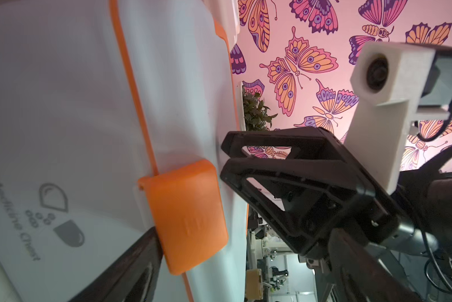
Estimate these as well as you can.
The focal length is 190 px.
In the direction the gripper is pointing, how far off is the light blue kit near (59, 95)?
Approx. 2 centimeters.
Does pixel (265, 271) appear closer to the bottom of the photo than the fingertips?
Yes.
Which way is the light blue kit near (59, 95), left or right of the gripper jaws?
Left.
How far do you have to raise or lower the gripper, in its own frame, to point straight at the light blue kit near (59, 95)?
6 centimeters up.
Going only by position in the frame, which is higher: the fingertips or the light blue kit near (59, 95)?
The light blue kit near (59, 95).
